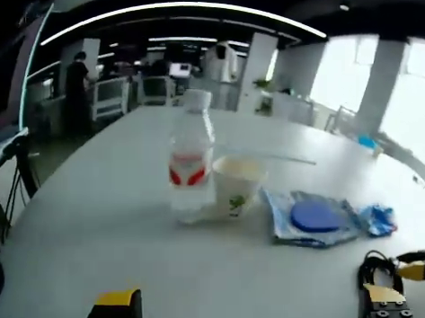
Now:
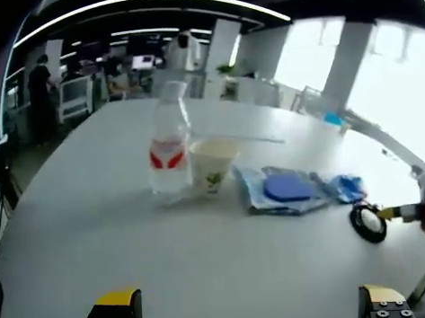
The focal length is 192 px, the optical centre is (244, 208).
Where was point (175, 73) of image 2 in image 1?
[211, 83]
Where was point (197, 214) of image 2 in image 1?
[215, 237]
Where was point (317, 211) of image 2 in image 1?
[344, 244]
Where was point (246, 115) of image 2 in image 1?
[279, 132]
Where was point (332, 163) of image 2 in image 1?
[363, 191]
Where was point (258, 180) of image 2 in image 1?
[285, 205]
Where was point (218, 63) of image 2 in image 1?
[255, 77]
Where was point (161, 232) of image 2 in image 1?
[173, 252]
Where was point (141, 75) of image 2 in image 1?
[178, 83]
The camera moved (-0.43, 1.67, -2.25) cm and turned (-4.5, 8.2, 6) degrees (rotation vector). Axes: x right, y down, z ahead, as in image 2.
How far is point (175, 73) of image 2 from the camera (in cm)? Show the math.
Same point in image 1: (211, 83)
Lens distortion: too large to triangulate
Depth by eye ≈ 114.8 cm
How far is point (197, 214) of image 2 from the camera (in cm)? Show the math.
Same point in image 1: (215, 237)
Lens distortion: small
Without the rotation = (215, 237) rotated by (4.5, -8.2, -6) degrees = (189, 227)
Parallax in y = 227 - 214 = 13 px
Pixels from centre = 227 - 208 = 19 px
Depth = (focal length · move down - pixels from centre · move ahead) / parallax = (192 · 1.67 - 19 · (-2.25)) / 13 = (320.64 - (-42.75)) / 13 = 363.39 / 13 = 28.0 cm
